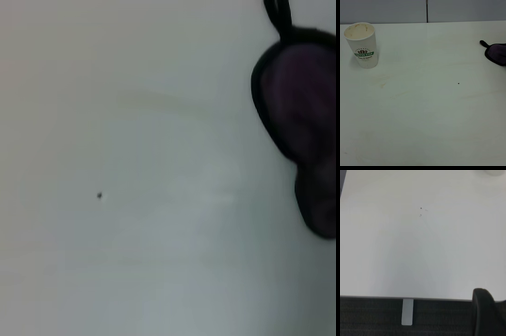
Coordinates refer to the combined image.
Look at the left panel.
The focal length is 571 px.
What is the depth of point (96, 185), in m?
0.472
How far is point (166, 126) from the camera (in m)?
0.469
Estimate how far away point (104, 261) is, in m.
0.479
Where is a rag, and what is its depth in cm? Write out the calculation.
Pixel: (326, 141)
Endpoints: (317, 30), (327, 238)
Apparent span = √((327 - 317)² + (238 - 30)²) = 208 px
True span ≈ 16.9 cm
Depth = focal length · true span / apparent span = 571 · 16.9 / 208 = 46.4 cm
